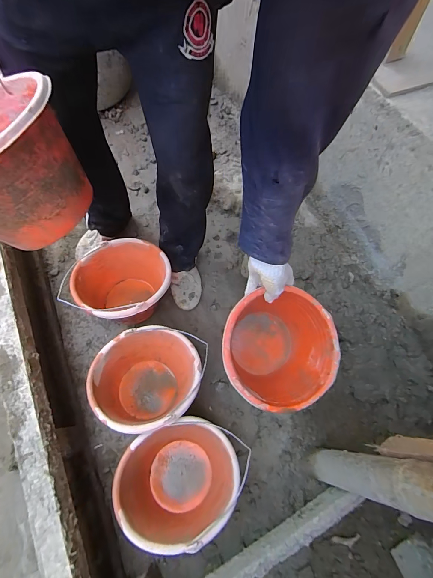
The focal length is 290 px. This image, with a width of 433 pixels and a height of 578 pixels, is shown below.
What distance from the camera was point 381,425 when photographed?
31.32 inches

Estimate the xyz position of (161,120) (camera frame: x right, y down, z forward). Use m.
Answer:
(-0.093, -0.283, 0.483)

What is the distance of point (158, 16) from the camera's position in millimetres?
389

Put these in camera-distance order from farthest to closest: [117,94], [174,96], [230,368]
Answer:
[117,94] → [230,368] → [174,96]

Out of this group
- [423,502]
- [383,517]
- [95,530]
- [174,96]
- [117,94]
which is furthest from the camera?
[117,94]

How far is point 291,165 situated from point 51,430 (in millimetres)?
622

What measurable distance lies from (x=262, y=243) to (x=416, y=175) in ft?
1.653

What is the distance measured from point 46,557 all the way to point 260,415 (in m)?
0.523

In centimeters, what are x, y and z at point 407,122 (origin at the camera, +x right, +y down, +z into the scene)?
(44.3, -38.7, 66.6)

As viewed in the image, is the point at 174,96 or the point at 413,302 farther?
the point at 413,302

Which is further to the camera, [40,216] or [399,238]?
[399,238]

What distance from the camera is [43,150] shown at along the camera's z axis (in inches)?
14.30

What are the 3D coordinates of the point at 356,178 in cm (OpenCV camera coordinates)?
(40.9, -32.1, 83.6)

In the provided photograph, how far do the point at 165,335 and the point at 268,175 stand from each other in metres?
0.500

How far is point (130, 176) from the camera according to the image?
1129 mm

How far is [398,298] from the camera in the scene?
846 mm

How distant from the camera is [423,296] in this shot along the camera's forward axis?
29.98 inches

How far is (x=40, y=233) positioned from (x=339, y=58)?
425 mm

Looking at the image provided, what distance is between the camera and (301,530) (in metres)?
0.576

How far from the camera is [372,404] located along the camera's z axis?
809mm

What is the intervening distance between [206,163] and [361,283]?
2.174 ft

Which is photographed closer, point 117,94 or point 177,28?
point 177,28

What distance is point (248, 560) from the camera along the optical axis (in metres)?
0.581
